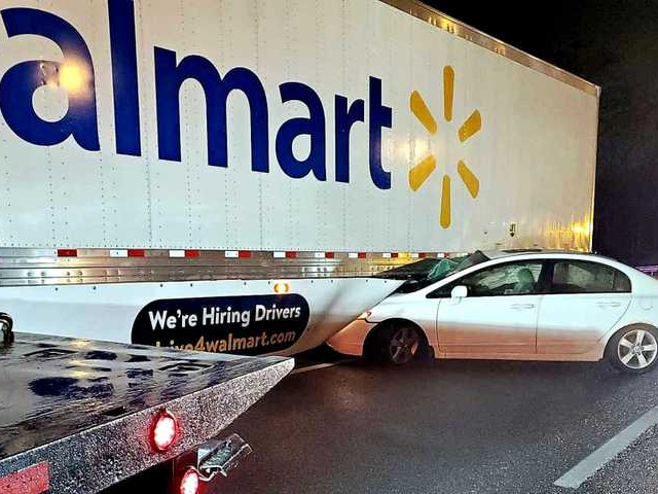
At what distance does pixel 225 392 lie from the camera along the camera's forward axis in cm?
156

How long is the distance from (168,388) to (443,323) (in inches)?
204

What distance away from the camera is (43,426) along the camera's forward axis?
1264mm

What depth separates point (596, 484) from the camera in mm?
3486

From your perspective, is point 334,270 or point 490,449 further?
point 334,270

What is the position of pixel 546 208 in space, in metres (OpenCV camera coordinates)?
(3.82, -0.68, 9.44)

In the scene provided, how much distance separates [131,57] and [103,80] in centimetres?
32

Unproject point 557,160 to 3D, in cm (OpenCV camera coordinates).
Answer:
(412, -156, 967)

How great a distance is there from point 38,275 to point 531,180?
7.59 metres

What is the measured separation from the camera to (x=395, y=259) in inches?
270

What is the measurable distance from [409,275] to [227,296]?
9.29 ft

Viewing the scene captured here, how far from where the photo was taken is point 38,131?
4036 mm

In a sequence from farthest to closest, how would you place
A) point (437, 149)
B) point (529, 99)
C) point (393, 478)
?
point (529, 99)
point (437, 149)
point (393, 478)

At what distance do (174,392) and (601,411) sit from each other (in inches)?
183

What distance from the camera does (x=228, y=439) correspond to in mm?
1813

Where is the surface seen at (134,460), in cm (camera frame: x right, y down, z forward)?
(-47, 52, 132)

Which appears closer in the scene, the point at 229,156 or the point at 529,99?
the point at 229,156

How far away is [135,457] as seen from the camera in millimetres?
1324

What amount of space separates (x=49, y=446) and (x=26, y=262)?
3.30 meters

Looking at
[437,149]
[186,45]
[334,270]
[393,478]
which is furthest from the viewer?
[437,149]

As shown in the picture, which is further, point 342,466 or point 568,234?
point 568,234

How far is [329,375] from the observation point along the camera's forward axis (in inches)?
244

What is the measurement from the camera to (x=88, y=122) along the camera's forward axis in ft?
14.1
